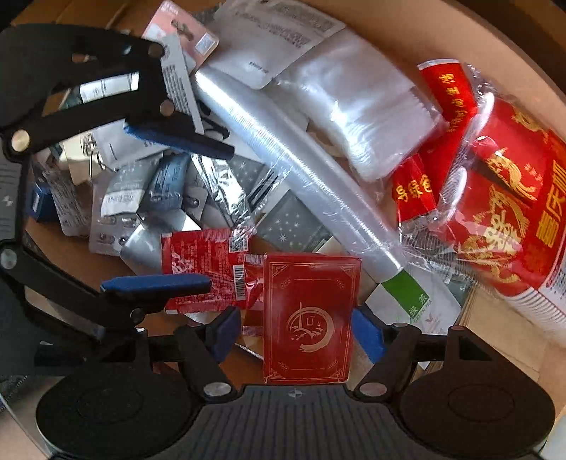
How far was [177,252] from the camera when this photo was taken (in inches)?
7.29

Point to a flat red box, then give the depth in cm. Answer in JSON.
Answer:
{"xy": [307, 320], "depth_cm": 15.0}

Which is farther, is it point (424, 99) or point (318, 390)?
point (424, 99)

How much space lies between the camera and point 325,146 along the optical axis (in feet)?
0.581

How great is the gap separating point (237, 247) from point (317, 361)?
0.097 meters

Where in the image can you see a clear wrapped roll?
(290, 173)

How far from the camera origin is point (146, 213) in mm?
189

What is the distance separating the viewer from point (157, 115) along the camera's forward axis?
0.296 ft

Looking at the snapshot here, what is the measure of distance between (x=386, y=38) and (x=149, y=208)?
0.817 feet

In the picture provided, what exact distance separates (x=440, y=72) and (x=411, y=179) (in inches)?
4.21

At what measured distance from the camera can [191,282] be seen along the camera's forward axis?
0.126 metres

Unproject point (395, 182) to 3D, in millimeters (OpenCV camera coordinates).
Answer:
(72, -46, 174)

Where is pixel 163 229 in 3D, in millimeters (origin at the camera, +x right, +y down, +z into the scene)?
(-104, -14, 193)

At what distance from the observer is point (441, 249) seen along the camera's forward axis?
0.156m

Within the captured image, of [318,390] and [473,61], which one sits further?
[473,61]

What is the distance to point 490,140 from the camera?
13.6 cm

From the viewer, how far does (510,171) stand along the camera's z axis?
14.1cm
